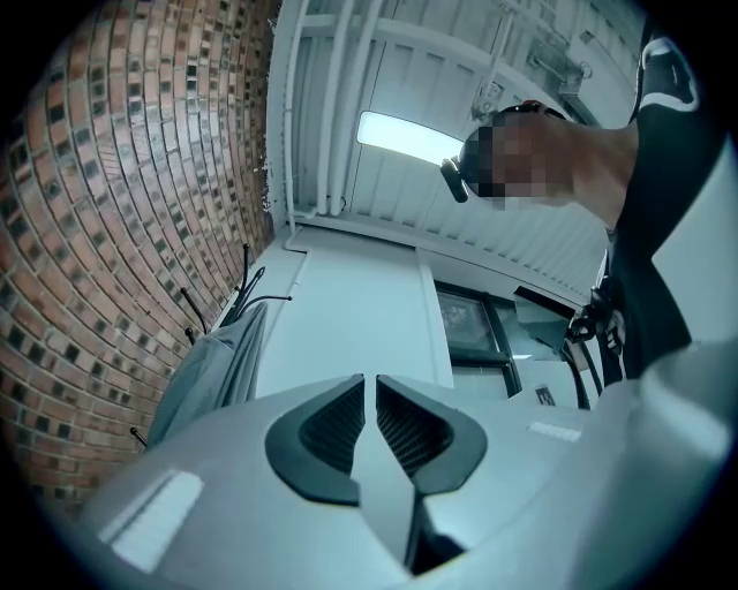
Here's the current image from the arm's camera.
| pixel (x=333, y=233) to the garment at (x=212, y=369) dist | 1.52 m |
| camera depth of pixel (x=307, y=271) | 1.20 m |
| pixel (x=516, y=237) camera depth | 1.58 m |
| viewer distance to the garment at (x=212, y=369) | 0.24 m |
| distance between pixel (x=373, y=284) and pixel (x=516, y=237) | 1.77 m |
